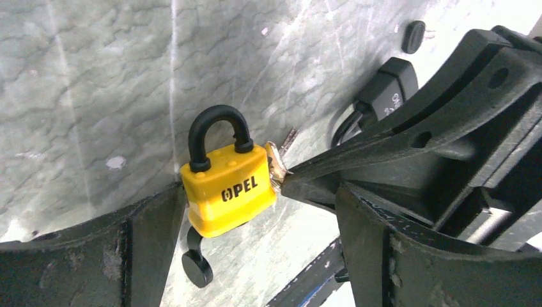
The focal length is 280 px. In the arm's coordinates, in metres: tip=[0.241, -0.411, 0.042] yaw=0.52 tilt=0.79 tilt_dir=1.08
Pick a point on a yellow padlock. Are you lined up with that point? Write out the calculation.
Yellow padlock: at (230, 192)
Going straight down, the gripper lands at: (256, 186)
Gap right in the image ≈ -0.017 m
Gap up in the image ≈ 0.003 m
Image right, in the arm's axes = (cos(yaw), sin(yaw)) = (cos(0.52), sin(0.52)) = (0.868, 0.497)
Image up, in the arm's axes = (-sin(yaw), cos(yaw)) = (-0.497, 0.868)
Move = gap right × image right + gap up × image up = -0.017 × (0.868, 0.497) + 0.003 × (-0.497, 0.868) = (-0.016, -0.006) m
Target = tip + move = (0.241, -0.411) + (-0.016, -0.006) = (0.225, -0.417) m
Length of the move = √((-0.016)² + (-0.006)²) = 0.017 m
Lined up (within 0.02 m)? 0.017 < 0.02, so yes
